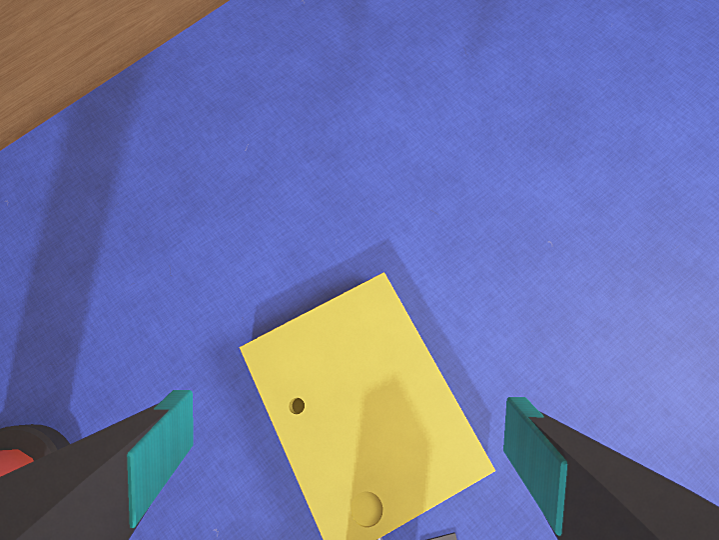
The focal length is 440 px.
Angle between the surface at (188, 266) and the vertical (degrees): 90
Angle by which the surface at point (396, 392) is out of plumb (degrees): 90
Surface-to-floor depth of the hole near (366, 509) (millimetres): 4
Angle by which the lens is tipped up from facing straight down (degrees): 16
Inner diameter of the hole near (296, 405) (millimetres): 12
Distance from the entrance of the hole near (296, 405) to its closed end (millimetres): 13
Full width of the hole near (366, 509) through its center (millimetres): 23
